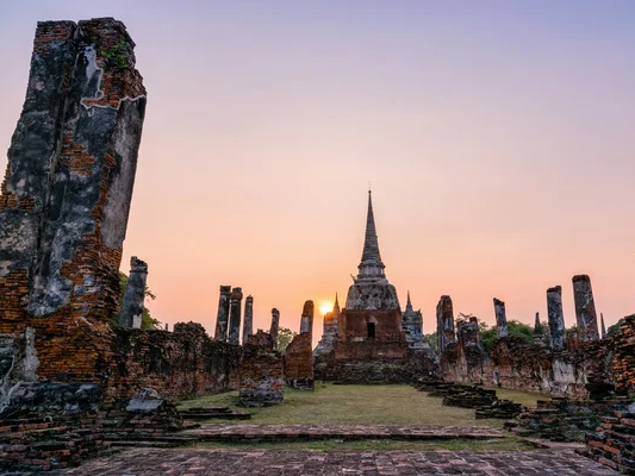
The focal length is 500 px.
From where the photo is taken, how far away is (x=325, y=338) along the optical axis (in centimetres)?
3771

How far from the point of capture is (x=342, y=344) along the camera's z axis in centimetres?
3548

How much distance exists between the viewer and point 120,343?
807 centimetres

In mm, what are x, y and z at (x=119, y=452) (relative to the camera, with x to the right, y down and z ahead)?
(-2357, 2567, 5958)

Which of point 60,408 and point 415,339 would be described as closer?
point 60,408

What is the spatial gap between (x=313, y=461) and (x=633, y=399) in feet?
17.8

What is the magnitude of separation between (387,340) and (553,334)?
16790mm

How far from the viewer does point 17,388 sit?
6317mm

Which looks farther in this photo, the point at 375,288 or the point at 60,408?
the point at 375,288

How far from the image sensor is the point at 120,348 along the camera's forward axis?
7.97 metres

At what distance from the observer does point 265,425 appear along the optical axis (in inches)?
333

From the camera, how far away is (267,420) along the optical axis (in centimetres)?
933

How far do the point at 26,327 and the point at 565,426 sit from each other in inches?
303

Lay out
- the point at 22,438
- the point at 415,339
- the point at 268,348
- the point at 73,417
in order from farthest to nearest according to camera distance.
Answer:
the point at 415,339 → the point at 268,348 → the point at 73,417 → the point at 22,438

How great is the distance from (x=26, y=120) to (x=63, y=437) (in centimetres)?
462

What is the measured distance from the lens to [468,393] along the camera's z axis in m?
13.7

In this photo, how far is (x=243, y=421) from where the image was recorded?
922 cm

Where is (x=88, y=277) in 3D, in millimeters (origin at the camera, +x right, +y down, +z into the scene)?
(-3212, 563, 7025)

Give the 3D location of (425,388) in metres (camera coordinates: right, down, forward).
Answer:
(4.34, 6.03, 19.80)

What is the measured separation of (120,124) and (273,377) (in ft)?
25.7

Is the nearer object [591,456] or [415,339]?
[591,456]

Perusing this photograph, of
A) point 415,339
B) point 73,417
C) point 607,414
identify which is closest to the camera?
point 73,417

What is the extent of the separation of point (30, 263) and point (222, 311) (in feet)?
58.9
